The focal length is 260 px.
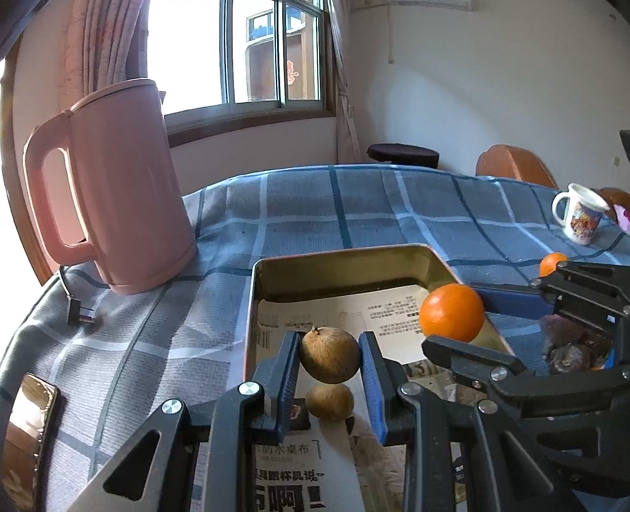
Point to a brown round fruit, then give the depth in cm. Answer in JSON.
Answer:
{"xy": [329, 355], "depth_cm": 10.2}

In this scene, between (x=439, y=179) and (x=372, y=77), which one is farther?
(x=372, y=77)

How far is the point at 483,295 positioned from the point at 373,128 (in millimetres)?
2645

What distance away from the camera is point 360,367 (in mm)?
107

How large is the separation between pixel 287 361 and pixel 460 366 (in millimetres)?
75

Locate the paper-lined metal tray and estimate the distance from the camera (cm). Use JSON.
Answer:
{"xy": [341, 261], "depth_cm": 21.4}

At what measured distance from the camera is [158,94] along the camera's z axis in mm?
212

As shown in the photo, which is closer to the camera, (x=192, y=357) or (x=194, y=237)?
(x=192, y=357)

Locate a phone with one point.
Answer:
(26, 428)

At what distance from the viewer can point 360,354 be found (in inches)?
4.22

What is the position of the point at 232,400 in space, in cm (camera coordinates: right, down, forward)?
(-2.6, 4.4, 6.9)

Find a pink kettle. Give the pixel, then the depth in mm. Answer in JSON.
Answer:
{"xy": [112, 183], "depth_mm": 195}

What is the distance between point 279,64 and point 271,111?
408mm

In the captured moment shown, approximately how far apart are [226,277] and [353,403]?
0.18 m

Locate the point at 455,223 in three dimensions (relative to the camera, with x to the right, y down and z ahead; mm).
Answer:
(200, -50, 333)

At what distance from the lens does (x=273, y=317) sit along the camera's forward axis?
8.09 inches

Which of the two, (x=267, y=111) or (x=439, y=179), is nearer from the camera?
(x=439, y=179)

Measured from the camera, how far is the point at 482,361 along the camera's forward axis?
3.45 inches

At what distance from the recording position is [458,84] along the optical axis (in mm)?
1732

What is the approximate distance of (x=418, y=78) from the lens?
1885 millimetres

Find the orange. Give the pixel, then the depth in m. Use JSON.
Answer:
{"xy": [451, 312], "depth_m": 0.116}

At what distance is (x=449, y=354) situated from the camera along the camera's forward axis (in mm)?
105
